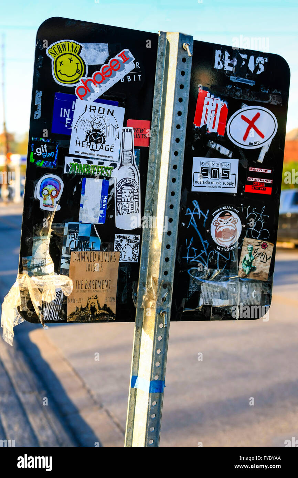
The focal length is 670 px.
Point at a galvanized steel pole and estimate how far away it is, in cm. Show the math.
Pixel: (159, 241)
Edge pixels: (142, 444), (177, 34)
Size in pixels = √((177 − 142)² + (444 − 34)²) = 411 px
Real size ≈ 84.8 cm
Distance from the camera = focal length × real size / size in pixels = 670 × 84.8 / 411 = 138.2 cm
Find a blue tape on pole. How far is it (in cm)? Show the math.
Pixel: (148, 384)
Edge pixels: (131, 381), (164, 387)
Size in pixels = √((164 − 131)² + (387 − 381)²) = 34 px
Real size ≈ 7.0 cm
Distance from the camera = focal length × real size / size in pixels = 670 × 7.0 / 34 = 137.9 cm
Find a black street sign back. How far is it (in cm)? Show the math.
Pixel: (60, 158)
Edge pixels: (77, 321), (91, 24)
Size in pixels = √((91 − 77)² + (321 − 24)²) = 297 px
Real size ≈ 61.2 cm
Distance from the camera = focal length × real size / size in pixels = 670 × 61.2 / 297 = 138.1 cm
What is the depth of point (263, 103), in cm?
148.5
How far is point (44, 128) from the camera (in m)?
1.359
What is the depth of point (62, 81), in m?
1.359
